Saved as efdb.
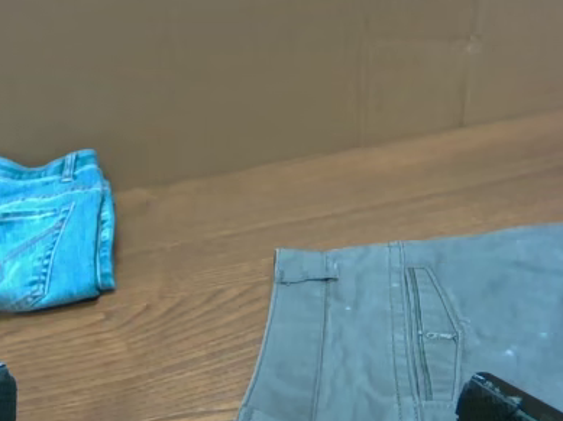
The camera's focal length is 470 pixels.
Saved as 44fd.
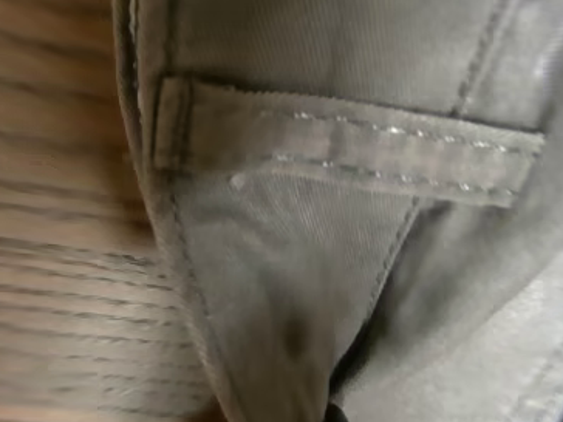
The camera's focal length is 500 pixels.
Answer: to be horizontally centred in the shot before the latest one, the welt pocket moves left.
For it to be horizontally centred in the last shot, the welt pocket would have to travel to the left.
